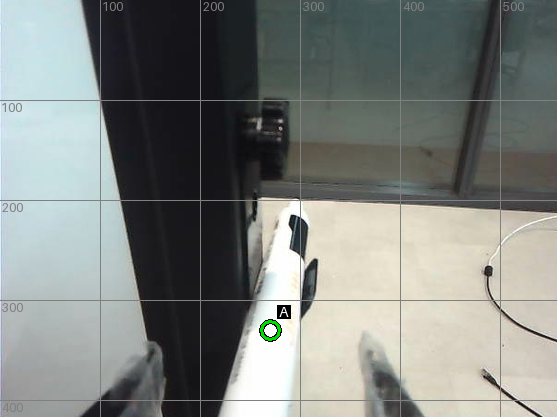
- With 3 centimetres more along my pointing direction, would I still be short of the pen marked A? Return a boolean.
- false
